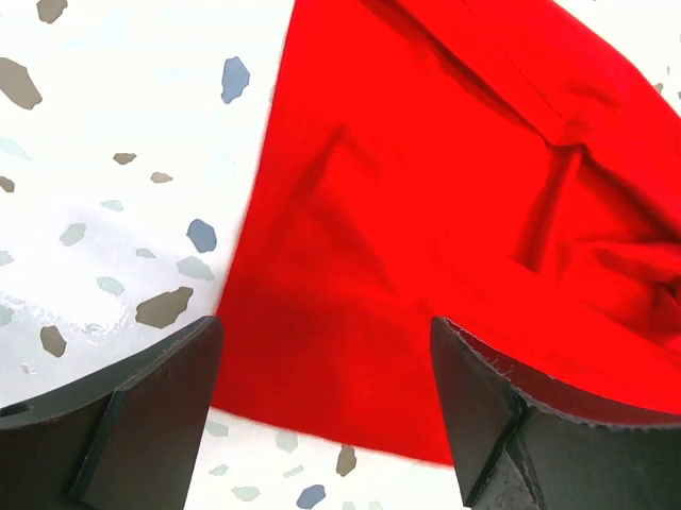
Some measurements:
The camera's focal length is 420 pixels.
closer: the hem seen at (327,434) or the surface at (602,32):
hem seen at (327,434)
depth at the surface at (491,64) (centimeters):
23
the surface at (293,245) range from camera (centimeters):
20
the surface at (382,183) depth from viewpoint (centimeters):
21
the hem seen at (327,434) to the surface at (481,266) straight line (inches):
5
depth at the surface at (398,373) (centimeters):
22
